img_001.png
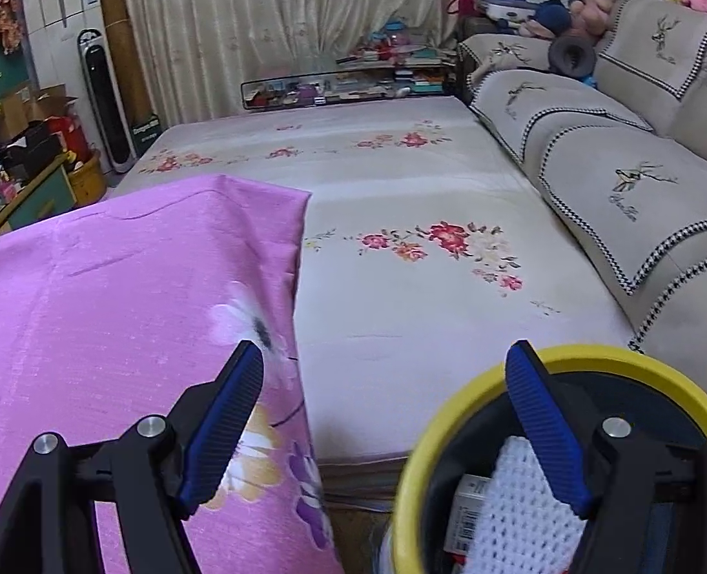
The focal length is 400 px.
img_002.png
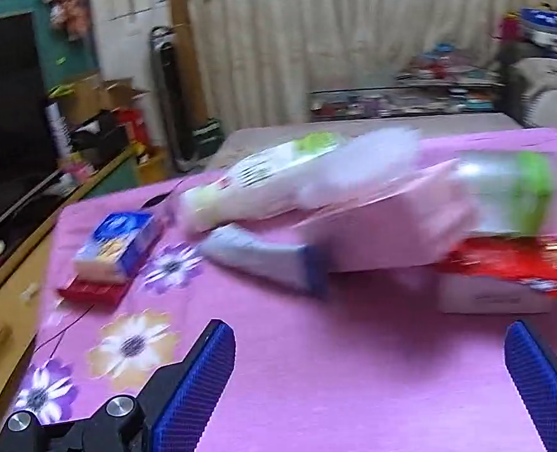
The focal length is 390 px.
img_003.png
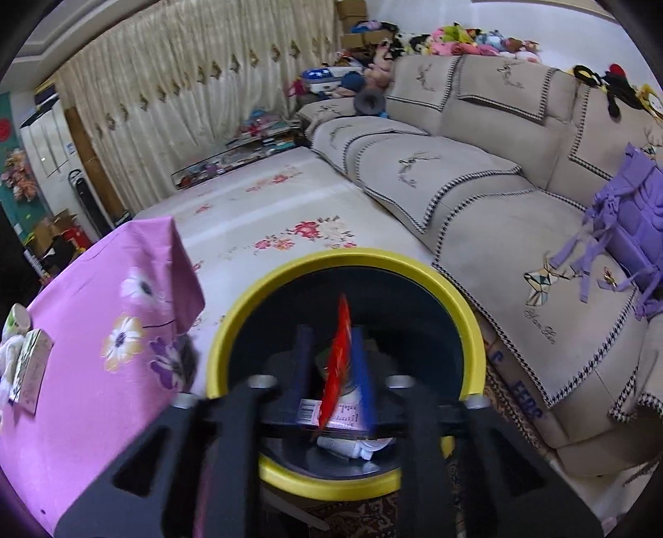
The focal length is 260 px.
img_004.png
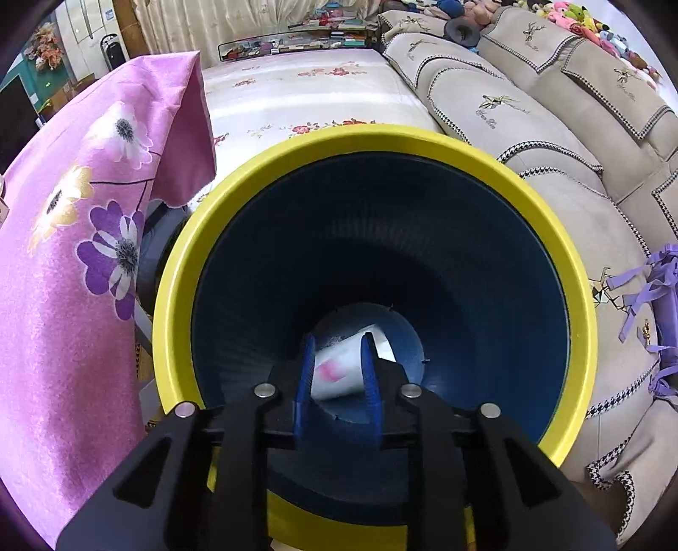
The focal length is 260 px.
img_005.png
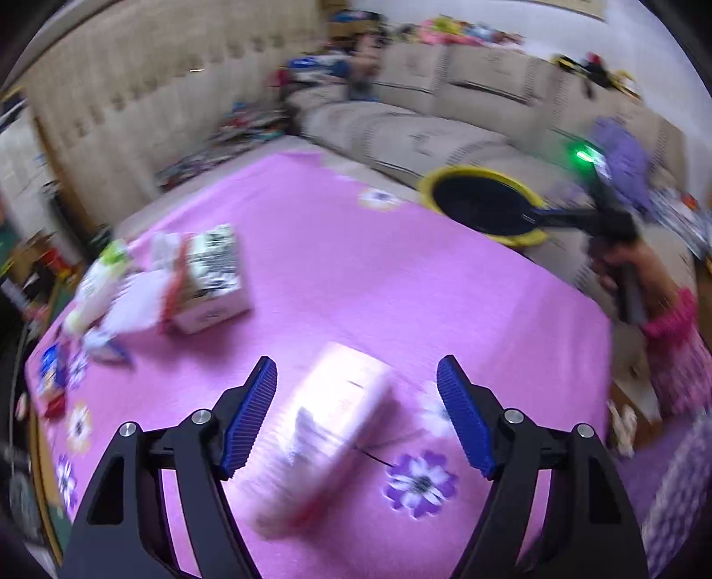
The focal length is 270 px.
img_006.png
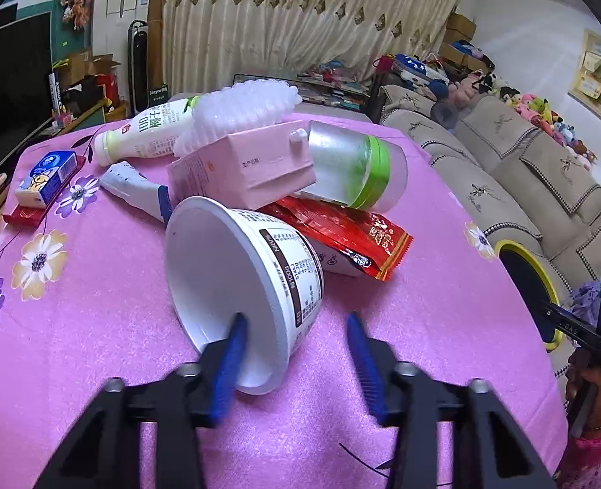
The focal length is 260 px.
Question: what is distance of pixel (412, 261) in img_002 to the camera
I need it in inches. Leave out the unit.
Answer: 7.7

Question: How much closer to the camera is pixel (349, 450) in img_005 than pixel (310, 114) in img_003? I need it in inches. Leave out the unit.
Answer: 60.1

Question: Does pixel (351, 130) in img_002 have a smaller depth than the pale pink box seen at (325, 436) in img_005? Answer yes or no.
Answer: no

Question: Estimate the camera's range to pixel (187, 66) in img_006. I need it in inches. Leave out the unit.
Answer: 77.3

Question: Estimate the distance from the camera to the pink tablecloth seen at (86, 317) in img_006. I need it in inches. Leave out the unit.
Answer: 4.9

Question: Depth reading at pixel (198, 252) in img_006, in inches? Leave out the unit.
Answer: 4.6

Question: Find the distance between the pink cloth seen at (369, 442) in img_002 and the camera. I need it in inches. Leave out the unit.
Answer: 6.6

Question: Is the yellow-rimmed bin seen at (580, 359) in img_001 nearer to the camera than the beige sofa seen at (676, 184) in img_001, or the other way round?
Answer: yellow-rimmed bin

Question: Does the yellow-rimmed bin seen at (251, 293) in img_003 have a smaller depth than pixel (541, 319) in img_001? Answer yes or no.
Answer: yes

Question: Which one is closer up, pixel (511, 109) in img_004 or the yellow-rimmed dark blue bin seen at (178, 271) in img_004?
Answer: yellow-rimmed dark blue bin seen at (178, 271) in img_004

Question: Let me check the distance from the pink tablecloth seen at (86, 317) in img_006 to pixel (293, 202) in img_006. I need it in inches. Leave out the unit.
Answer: 6.5

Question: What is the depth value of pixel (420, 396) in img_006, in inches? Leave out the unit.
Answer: 2.4

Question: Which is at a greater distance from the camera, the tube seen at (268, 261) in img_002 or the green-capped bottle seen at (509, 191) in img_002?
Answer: tube

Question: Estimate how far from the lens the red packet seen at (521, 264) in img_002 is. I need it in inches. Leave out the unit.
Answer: 7.6

